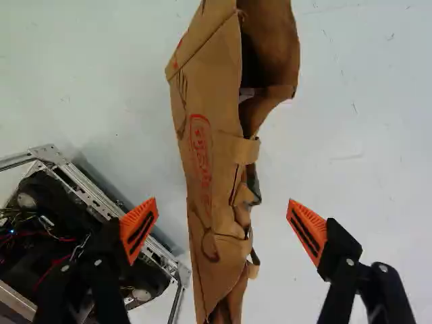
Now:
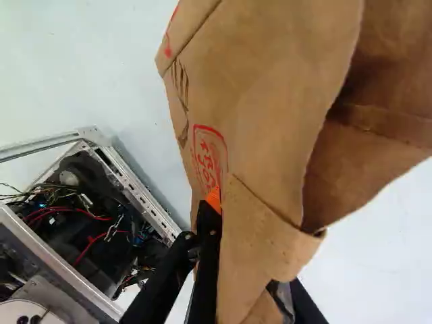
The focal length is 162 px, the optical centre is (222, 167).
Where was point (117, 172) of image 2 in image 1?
[79, 189]
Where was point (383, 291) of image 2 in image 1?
hidden
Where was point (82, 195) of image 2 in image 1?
[41, 217]
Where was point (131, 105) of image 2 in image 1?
[88, 118]
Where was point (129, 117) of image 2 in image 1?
[87, 131]
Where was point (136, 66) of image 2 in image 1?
[86, 78]
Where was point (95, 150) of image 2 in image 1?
[53, 170]
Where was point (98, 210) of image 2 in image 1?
[60, 231]
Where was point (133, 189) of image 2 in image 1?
[98, 206]
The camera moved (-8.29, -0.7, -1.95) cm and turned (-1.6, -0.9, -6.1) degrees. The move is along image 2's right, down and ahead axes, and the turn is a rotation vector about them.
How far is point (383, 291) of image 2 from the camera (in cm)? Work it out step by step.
In image 1: hidden, so can't triangulate
Depth ≈ 59.9 cm
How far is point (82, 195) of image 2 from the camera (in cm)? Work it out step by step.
In image 1: (41, 217)
Lens distortion: too large to triangulate
Depth ≈ 39.6 cm
